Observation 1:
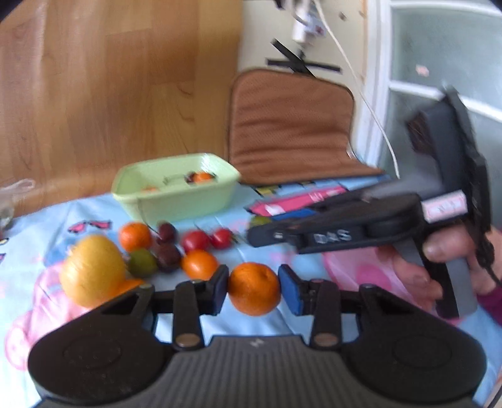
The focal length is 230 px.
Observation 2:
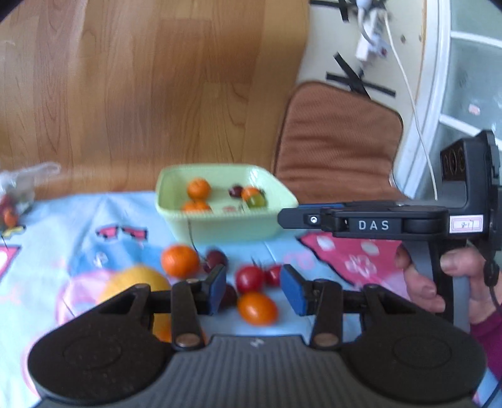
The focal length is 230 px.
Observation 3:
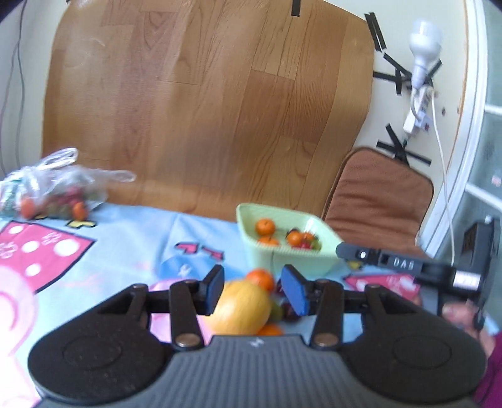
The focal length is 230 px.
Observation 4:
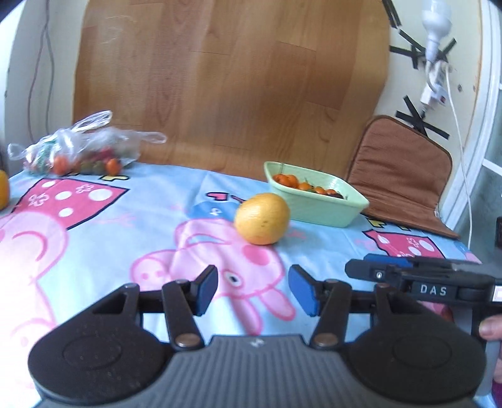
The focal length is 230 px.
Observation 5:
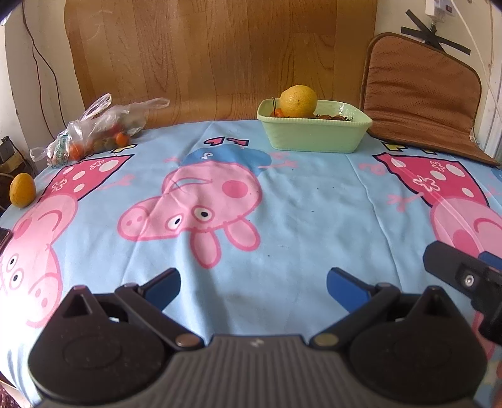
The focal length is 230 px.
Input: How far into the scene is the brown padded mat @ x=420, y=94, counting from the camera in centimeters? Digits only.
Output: 40.0
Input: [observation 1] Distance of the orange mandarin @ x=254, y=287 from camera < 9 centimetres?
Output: No
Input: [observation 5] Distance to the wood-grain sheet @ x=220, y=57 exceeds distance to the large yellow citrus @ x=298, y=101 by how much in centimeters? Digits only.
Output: 9.3
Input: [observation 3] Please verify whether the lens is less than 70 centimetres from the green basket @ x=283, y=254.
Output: Yes
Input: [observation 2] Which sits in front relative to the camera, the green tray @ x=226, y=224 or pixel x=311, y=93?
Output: green tray @ x=226, y=224
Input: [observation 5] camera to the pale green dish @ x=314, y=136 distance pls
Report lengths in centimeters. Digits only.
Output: 30.6
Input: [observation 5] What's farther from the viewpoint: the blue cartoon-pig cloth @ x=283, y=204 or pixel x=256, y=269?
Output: blue cartoon-pig cloth @ x=283, y=204
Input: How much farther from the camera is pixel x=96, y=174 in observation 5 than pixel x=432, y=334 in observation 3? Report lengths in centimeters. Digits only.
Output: 27.4
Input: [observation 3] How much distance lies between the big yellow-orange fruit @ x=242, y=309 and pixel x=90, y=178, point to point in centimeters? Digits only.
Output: 36.0
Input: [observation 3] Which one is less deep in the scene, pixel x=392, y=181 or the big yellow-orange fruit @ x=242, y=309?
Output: big yellow-orange fruit @ x=242, y=309
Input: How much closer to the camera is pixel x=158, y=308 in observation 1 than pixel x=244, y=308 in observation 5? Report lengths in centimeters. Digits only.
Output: 6.9
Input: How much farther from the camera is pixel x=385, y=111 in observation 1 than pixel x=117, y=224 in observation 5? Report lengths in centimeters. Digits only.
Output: 33.3
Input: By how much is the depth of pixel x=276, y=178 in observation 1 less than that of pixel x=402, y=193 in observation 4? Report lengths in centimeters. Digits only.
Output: 14.7
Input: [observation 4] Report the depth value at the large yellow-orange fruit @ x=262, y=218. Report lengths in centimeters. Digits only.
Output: 25.4
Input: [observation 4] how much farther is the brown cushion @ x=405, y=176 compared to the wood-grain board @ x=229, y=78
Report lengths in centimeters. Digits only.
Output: 11.3
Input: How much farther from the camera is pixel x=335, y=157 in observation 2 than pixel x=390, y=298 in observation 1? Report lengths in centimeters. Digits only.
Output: 43.0
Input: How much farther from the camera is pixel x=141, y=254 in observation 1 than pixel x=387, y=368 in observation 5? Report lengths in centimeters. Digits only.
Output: 16.0
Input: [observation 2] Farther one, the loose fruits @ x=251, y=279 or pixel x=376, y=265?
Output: pixel x=376, y=265
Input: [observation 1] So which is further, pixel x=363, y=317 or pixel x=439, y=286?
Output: pixel x=439, y=286
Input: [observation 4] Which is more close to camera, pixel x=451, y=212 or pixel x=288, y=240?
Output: pixel x=288, y=240
